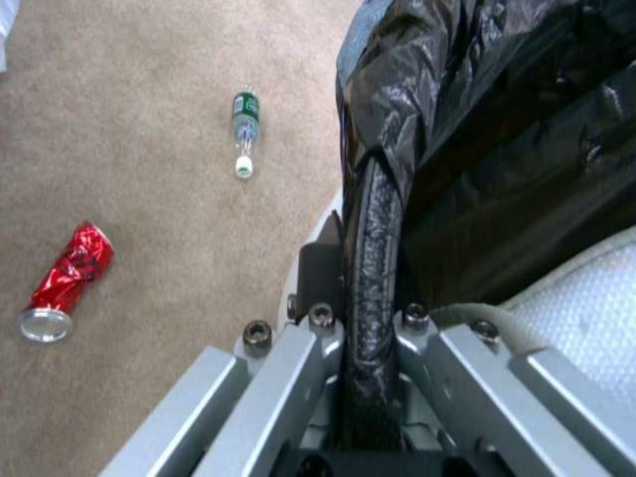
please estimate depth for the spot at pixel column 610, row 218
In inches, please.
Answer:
approx. 6.5 in
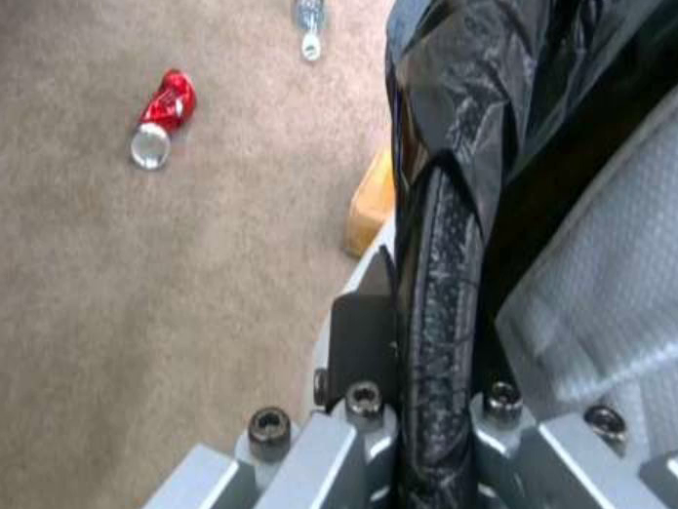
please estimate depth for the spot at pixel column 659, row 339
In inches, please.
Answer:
approx. 5.8 in
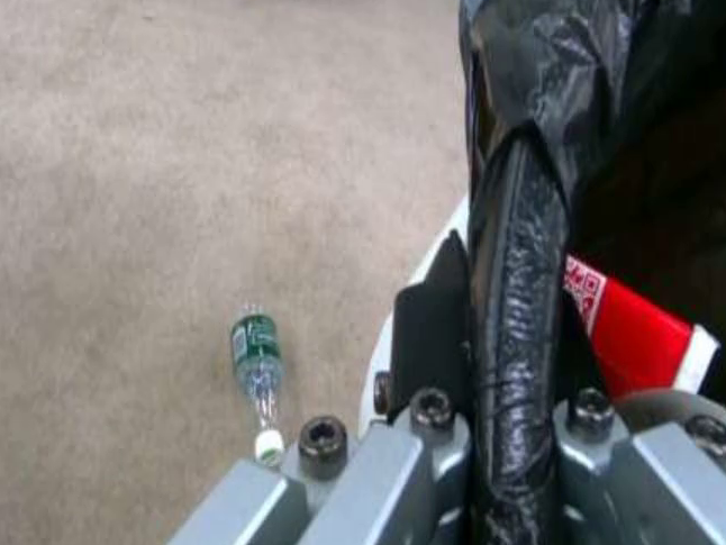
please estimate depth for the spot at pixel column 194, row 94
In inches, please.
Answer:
approx. 46.4 in
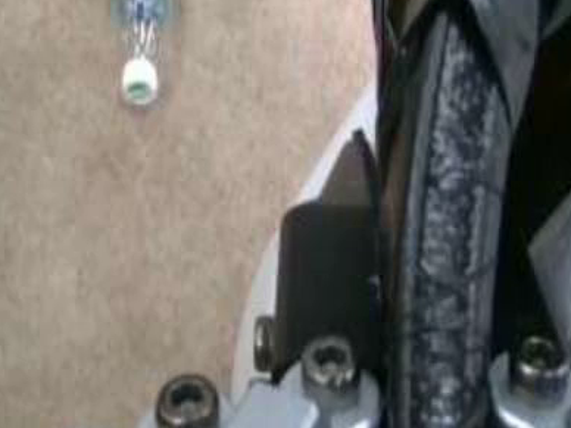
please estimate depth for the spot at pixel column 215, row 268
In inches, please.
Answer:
approx. 26.0 in
